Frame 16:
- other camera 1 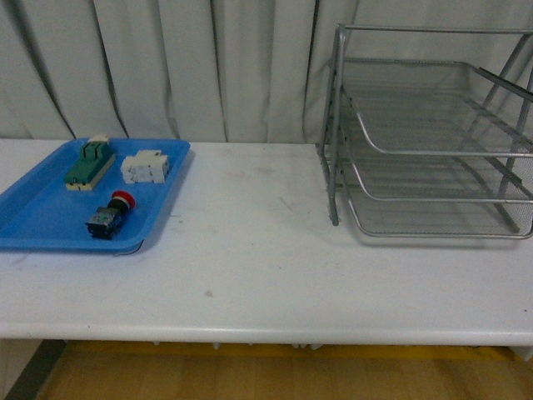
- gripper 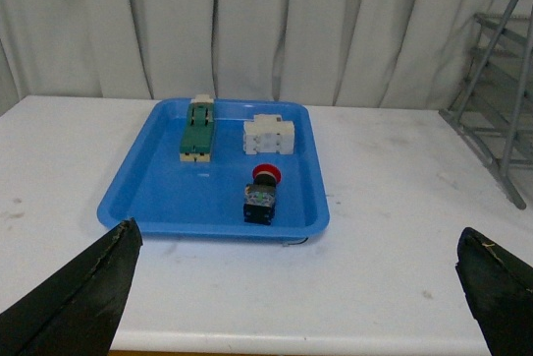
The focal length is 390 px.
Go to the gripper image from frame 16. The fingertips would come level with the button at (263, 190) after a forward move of 306 millimeters.
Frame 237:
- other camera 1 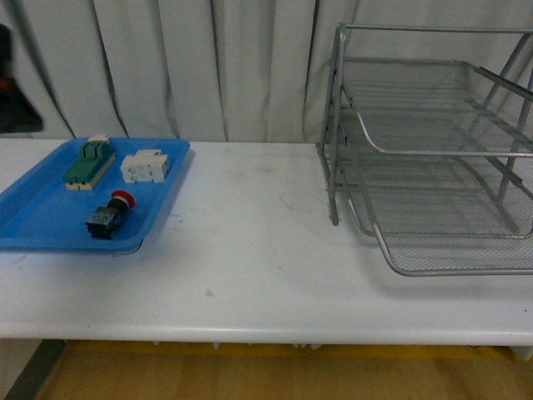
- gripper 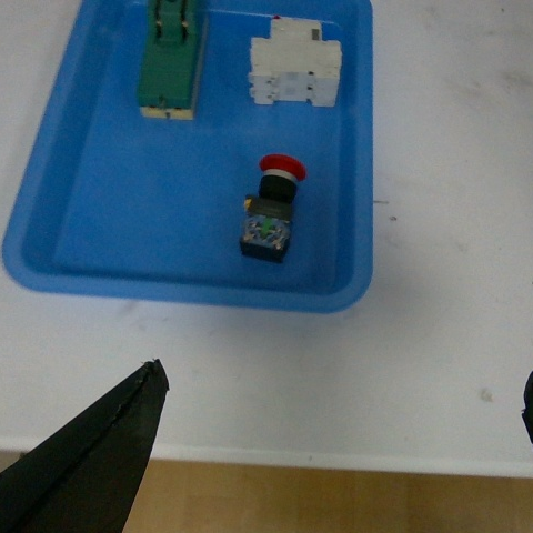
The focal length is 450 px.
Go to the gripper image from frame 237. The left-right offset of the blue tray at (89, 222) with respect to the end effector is 175 millimeters to the left.
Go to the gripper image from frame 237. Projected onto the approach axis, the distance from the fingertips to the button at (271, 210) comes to 230 millimeters.
